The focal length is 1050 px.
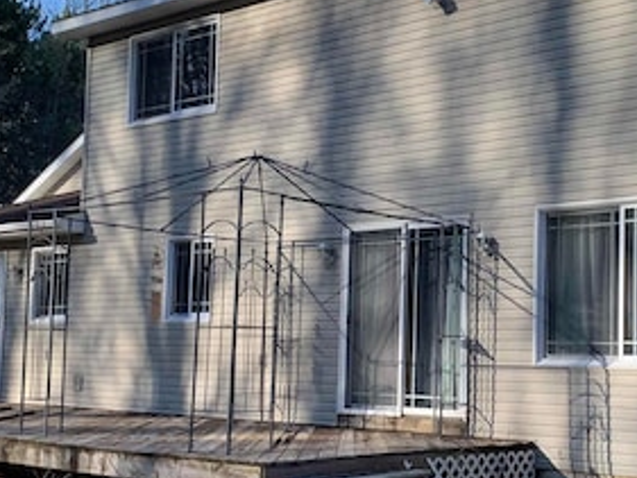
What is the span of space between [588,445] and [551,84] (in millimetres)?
3348

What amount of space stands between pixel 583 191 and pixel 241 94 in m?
5.05

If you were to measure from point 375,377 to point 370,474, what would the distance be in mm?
2701

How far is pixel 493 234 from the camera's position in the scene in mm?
9975

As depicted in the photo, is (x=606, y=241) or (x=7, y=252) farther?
(x=7, y=252)

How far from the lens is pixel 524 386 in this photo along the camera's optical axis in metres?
9.55

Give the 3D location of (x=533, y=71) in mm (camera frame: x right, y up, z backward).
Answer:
(2057, 1602, -9849)

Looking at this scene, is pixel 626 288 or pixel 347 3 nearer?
pixel 626 288

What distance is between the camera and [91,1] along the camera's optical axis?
119 feet

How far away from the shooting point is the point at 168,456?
8.70 meters

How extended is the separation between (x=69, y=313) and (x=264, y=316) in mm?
3942

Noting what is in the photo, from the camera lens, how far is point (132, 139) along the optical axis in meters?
14.2

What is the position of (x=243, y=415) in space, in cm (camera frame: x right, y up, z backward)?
(-84, -203, -1216)

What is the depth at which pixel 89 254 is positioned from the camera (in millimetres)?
14572

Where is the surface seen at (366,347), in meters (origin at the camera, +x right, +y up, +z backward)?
(0.51, -1.15, -11.03)

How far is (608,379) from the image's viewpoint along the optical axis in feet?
29.3

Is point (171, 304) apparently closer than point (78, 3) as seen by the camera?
Yes

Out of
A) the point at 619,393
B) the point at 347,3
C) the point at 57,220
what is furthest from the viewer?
the point at 57,220

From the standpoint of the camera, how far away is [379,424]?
10.7 metres

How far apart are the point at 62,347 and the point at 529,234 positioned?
7.26 meters

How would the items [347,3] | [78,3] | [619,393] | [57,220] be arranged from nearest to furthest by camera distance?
[619,393] → [347,3] → [57,220] → [78,3]

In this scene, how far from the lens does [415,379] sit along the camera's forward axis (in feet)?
34.6

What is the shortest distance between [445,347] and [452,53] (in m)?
2.99
